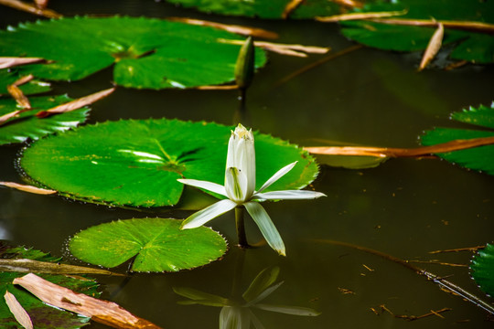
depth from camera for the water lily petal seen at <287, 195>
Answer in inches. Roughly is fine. The camera is 27 in from the water lily petal seen at <287, 195>.
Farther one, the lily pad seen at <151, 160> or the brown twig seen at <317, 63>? The brown twig is farther.
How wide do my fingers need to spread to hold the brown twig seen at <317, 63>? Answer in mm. Something like 7 mm.
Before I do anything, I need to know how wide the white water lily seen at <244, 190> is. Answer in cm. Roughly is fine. It's about 11 cm across.
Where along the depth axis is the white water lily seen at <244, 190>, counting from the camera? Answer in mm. The depth is 664 mm.
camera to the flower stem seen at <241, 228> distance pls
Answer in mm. Roughly 695 mm from the viewpoint.
